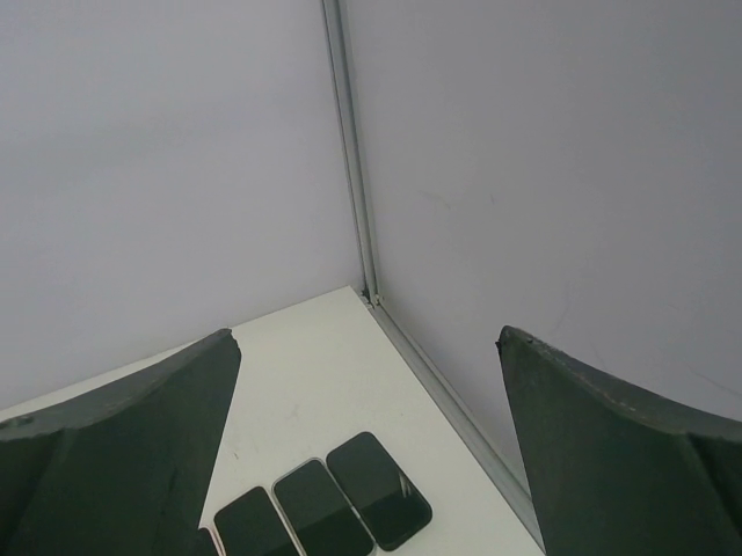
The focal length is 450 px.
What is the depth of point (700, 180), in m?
0.278
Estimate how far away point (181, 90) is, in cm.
63.6
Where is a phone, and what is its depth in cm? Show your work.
Position in the image: (392, 509)
Endpoints: (348, 441), (411, 535)
Apparent size = √((411 − 348)² + (535 − 441)²) = 113 px
Physical size ≈ 14.6 cm
Depth = focal length × physical size / apparent size = 450 × 14.6 / 113 = 58.1 cm
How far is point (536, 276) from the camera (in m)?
0.456
